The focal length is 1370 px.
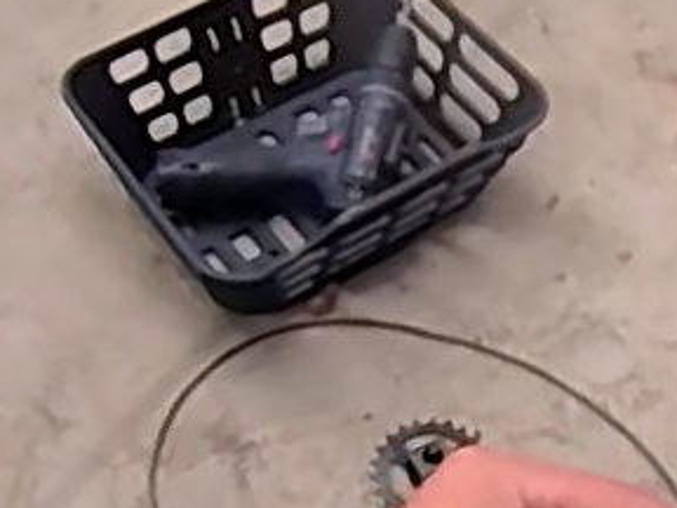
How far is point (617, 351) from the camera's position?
108.6 cm

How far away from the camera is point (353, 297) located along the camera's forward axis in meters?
1.109

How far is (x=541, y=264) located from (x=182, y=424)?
0.323 metres

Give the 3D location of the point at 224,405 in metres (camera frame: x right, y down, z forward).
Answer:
(-0.087, 0.116, 1.053)

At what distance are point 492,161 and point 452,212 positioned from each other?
82mm

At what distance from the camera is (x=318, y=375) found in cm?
107.2

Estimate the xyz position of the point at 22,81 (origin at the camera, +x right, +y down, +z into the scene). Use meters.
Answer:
(-0.288, -0.157, 1.268)

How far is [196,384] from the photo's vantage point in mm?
1060

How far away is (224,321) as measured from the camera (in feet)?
3.591

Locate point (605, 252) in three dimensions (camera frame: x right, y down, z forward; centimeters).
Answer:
(22.3, -0.1, 113.9)

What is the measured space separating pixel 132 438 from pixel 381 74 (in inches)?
14.37

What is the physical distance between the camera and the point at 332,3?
4.079ft

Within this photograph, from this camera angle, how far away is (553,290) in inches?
44.02

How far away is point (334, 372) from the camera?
1.073 metres

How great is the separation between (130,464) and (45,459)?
61mm

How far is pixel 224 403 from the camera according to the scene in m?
1.054

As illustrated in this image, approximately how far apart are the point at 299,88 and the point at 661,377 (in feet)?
1.337

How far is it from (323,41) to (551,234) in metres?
0.275
